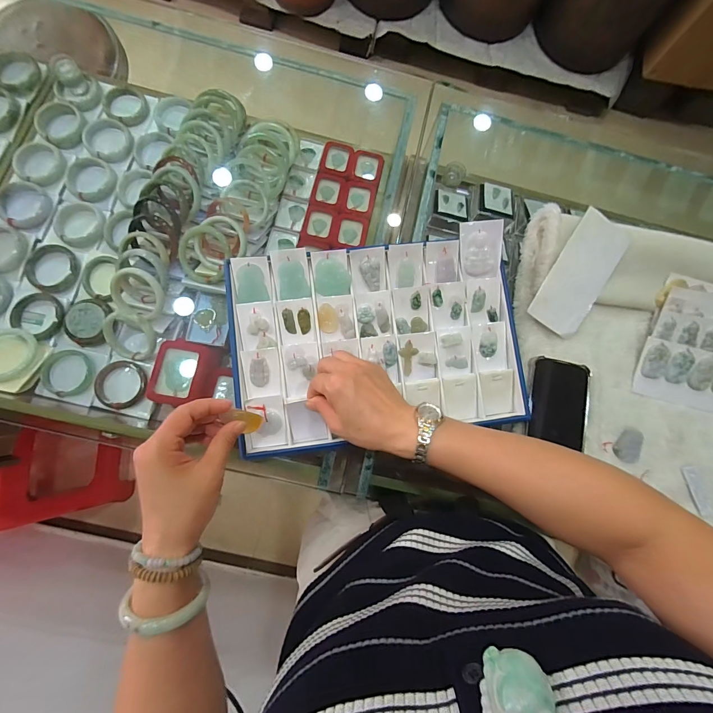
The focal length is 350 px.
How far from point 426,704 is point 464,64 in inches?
73.50

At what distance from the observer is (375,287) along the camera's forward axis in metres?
0.444

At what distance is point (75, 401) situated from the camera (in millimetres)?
497

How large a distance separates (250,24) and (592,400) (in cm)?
189.0

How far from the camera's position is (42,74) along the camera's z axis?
0.584 m

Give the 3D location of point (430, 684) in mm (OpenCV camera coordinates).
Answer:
(37, 164, 176)

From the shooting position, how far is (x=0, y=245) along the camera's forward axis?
520 millimetres

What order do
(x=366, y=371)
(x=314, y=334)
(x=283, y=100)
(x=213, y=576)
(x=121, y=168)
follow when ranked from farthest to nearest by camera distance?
(x=283, y=100)
(x=213, y=576)
(x=121, y=168)
(x=314, y=334)
(x=366, y=371)

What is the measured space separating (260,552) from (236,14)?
6.905 feet

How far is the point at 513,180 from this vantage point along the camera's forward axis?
2.211 feet

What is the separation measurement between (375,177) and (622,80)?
1.434m

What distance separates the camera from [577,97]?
1413mm

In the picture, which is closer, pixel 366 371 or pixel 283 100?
pixel 366 371

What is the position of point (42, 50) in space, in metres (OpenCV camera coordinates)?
(-0.747, -0.728, 0.839)

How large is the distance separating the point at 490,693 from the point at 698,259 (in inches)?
23.15

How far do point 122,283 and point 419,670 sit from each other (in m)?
0.553

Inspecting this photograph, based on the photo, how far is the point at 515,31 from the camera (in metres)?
1.339

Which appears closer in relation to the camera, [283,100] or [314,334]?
[314,334]

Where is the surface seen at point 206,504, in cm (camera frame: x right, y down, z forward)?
(-12.5, 12.4, 29.4)

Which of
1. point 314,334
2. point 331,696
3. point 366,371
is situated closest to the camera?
point 331,696

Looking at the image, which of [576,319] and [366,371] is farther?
[576,319]

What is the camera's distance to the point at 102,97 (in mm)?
588

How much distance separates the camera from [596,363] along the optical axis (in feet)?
1.554
